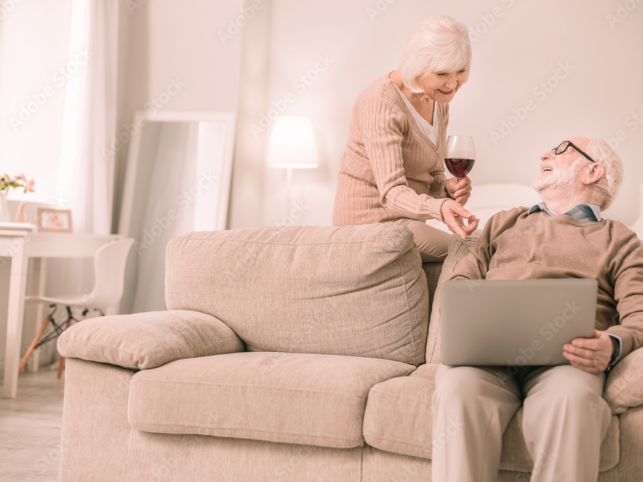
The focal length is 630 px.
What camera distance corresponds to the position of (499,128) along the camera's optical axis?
13.9 ft

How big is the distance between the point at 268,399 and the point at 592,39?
360cm

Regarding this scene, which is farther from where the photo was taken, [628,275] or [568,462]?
[628,275]

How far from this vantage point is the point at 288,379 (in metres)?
1.57

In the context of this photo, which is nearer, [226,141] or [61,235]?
[61,235]

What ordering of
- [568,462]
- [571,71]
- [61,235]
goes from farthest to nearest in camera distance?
1. [571,71]
2. [61,235]
3. [568,462]

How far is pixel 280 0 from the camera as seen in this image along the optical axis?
15.5ft

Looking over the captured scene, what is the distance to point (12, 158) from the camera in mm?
3837

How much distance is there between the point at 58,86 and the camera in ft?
13.4

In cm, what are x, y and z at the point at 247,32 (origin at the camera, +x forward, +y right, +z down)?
(444, -52, -148)

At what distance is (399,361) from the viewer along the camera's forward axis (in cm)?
185

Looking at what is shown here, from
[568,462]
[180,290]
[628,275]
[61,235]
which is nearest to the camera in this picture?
[568,462]

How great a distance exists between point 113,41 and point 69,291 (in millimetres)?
1734

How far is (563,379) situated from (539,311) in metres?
0.16

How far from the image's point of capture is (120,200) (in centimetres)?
463

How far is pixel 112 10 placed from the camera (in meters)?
4.34

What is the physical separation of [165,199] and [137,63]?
1045mm

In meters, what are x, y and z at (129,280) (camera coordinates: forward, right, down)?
(4.61, -1.40, 0.29)

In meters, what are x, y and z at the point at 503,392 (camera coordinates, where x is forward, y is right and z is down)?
(1.37, 0.40, 0.33)

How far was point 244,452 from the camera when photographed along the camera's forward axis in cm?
158

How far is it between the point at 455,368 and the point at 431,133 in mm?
939

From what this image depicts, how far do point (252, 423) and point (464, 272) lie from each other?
2.29ft
